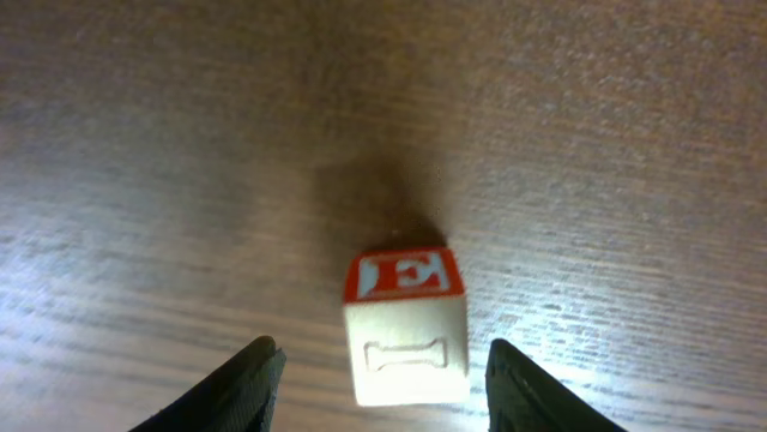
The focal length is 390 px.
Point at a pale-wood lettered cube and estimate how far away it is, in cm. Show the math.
Location: (405, 293)
Endpoints: (402, 251), (409, 402)
Apparent size = √((409 - 402)² + (402 - 251)²) = 151 px
True size ≈ 3.9 cm
Distance from the camera = focal length × true size / apparent size = 390 × 3.9 / 151 = 10.1 cm
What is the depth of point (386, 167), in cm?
11.1
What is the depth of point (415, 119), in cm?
10.7
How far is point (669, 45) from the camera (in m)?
0.100
